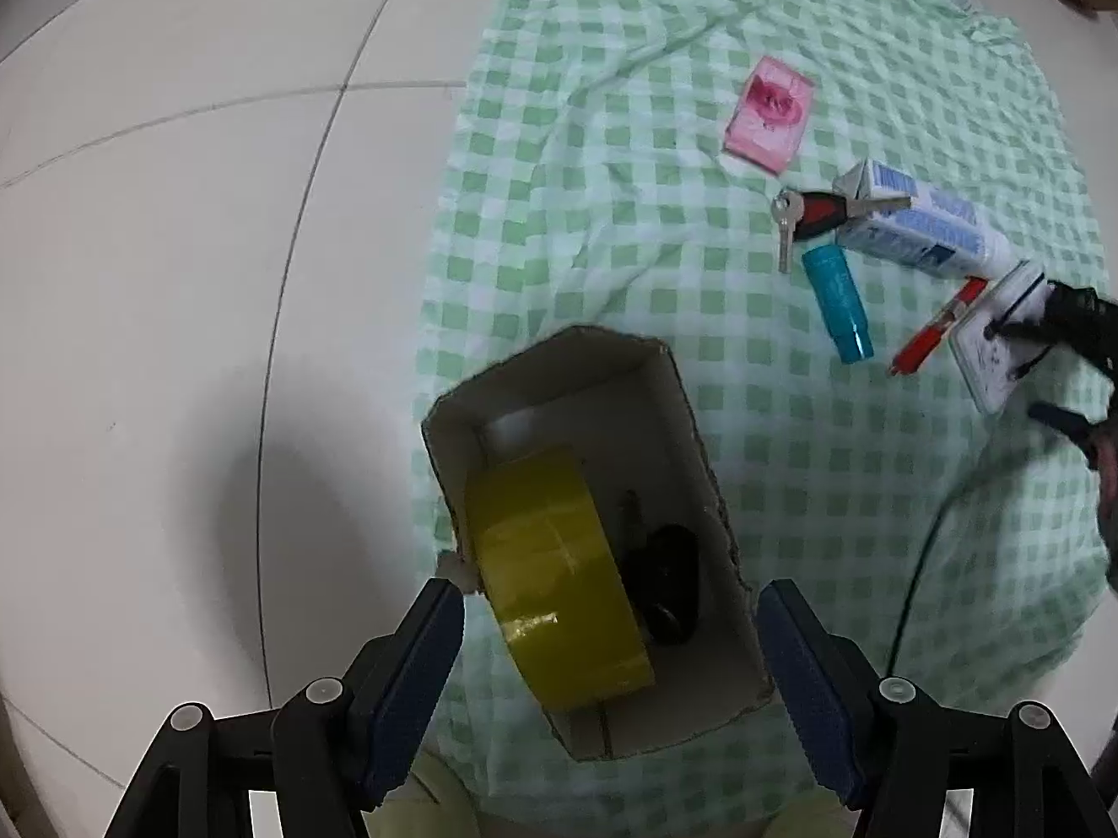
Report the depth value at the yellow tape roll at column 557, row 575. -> Roughly 16 centimetres from the viewpoint.
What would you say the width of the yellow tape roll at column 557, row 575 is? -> My estimate is 4 centimetres.
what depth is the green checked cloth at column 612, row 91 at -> The depth is 26 centimetres.
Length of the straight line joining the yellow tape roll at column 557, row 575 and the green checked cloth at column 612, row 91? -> It's about 28 centimetres.
